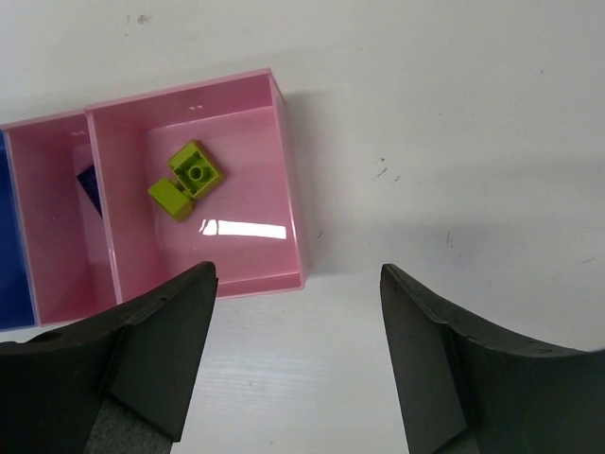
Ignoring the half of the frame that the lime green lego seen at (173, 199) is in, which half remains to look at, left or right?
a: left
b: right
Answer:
b
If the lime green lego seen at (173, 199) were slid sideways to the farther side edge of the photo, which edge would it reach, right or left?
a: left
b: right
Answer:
b
